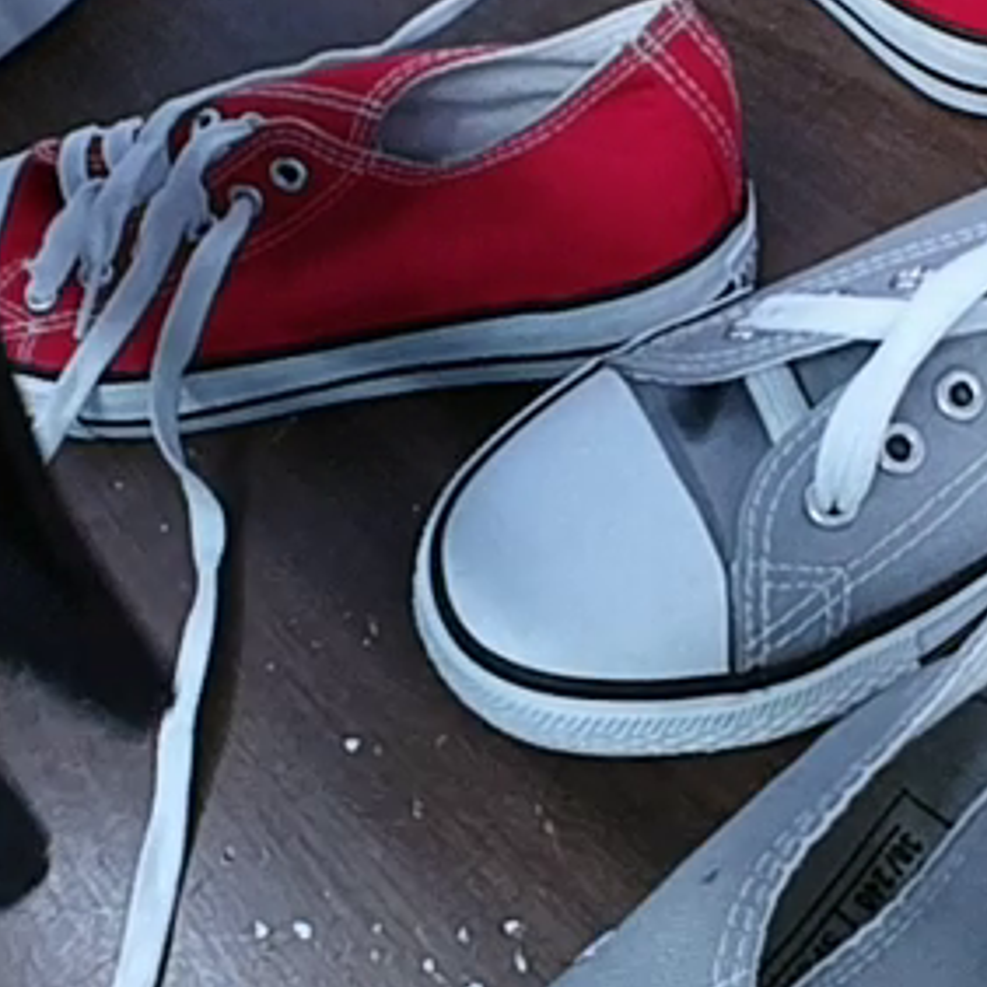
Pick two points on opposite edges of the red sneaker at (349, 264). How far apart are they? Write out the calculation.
Real size ≈ 7.9 cm
Opposite edges: (311, 74), (375, 393)
Size in the image = √((375 - 311)² + (393 - 74)²) = 325 px
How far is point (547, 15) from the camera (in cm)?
35.4
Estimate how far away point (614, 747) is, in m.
0.21
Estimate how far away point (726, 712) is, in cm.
20.4
